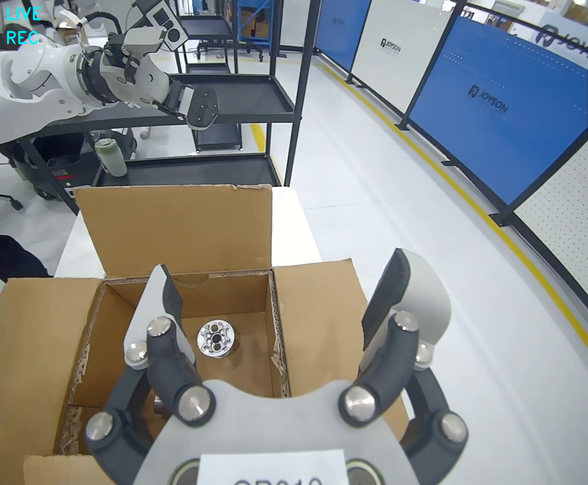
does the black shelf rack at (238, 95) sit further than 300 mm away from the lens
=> yep
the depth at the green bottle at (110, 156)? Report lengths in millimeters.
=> 860 mm
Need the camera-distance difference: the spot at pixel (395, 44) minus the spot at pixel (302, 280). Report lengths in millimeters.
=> 1941 mm
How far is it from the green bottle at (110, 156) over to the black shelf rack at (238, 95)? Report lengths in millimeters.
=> 581 mm
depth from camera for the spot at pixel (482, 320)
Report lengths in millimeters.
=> 1139 mm
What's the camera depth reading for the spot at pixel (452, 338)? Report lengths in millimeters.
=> 1059 mm
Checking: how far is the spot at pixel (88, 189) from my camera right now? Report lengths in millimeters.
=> 241 mm
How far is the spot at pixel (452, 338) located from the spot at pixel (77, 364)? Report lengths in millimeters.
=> 1374 mm
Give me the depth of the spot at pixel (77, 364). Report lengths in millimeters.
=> 230 mm
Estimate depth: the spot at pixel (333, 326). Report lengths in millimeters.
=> 272 mm
